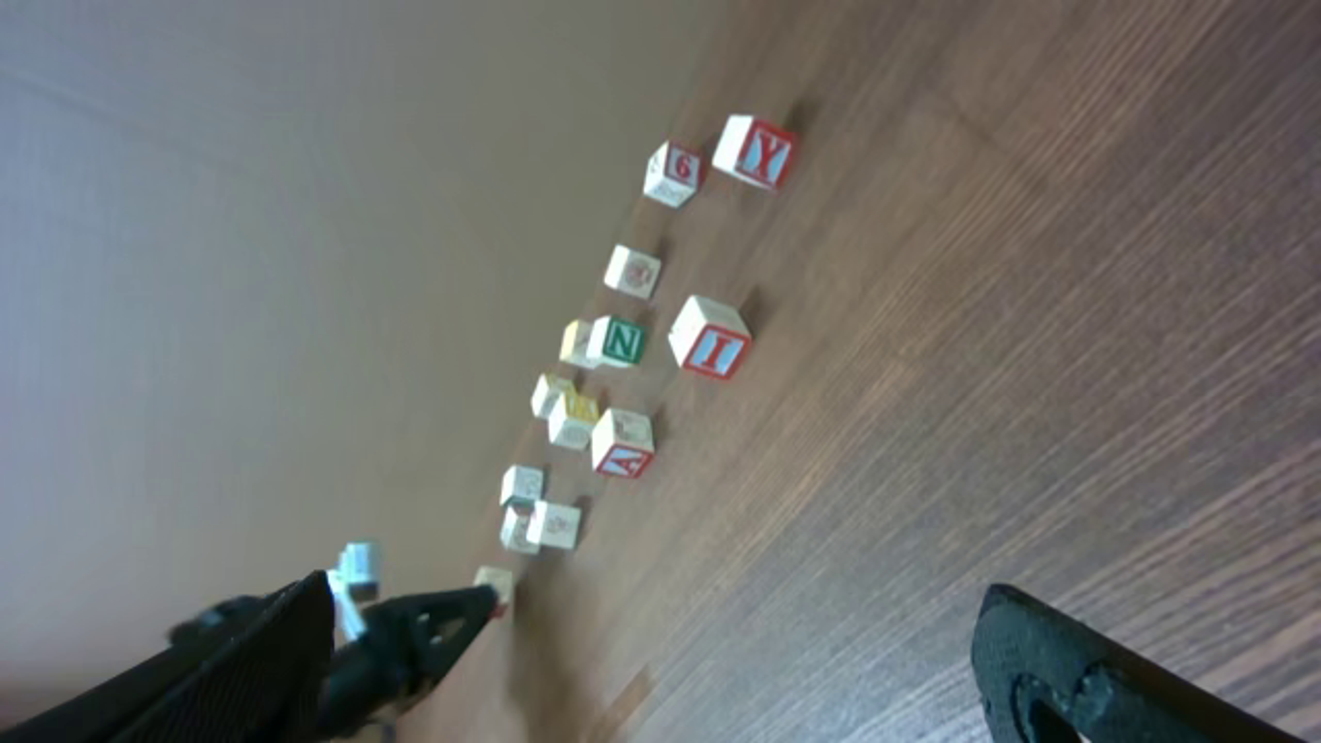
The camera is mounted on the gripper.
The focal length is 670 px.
[request] is the animal-marked cube at pixel (709, 333) over 9 cm wide
A: No
B: Yes
[reply] A
